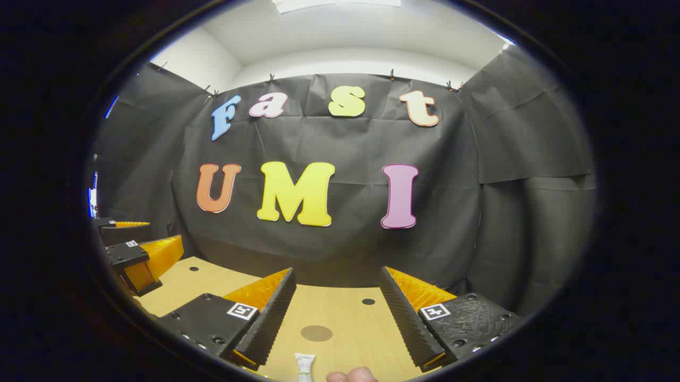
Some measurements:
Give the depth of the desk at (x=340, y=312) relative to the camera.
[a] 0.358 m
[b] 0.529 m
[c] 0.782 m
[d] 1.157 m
[b]
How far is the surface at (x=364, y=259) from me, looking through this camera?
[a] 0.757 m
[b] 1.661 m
[a]
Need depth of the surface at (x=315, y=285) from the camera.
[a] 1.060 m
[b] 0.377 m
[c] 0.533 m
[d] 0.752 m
[d]
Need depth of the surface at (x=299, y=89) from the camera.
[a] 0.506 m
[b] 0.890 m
[b]
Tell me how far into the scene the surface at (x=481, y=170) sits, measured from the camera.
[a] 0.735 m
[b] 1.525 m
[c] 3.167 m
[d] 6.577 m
[a]
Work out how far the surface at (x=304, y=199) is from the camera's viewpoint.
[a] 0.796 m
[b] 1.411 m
[a]
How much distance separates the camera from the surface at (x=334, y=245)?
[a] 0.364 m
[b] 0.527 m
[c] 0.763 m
[c]
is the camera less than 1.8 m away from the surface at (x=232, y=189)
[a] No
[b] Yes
[b]
